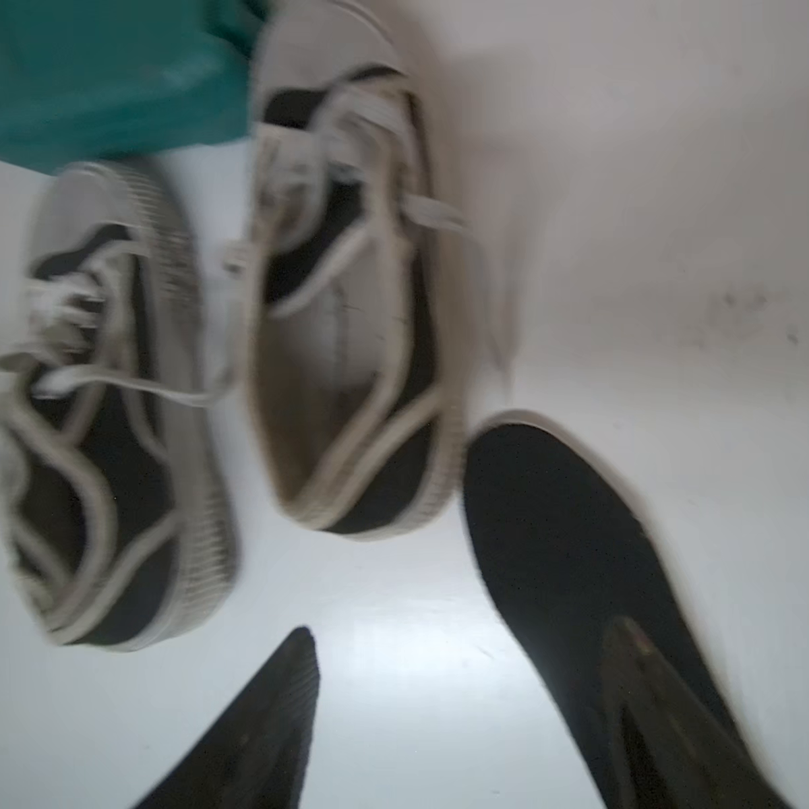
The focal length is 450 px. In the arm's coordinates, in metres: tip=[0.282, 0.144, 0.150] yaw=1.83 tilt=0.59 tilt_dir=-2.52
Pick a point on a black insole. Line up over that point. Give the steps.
Black insole: at (563, 532)
Going straight down, the gripper lands at: (511, 533)
Offset right in the picture ≈ 0.026 m
Offset up in the picture ≈ 0.003 m
Picture right, in the arm's axes = (cos(yaw), sin(yaw)) = (cos(1.83), sin(1.83)) = (-0.256, 0.967)
Picture up, in the arm's axes = (-sin(yaw), cos(yaw)) = (-0.967, -0.256)
Move = offset right × picture right + offset up × picture up = 0.026 × (-0.256, 0.967) + 0.003 × (-0.967, -0.256) = (-0.010, 0.024) m
Goal = tip + move = (0.282, 0.144) + (-0.010, 0.024) = (0.272, 0.168) m
Distance to move = √((-0.010)² + 0.024²) = 0.026 m
Lined up before the move (within 0.02 m)? 0.026 ≥ 0.02, so no
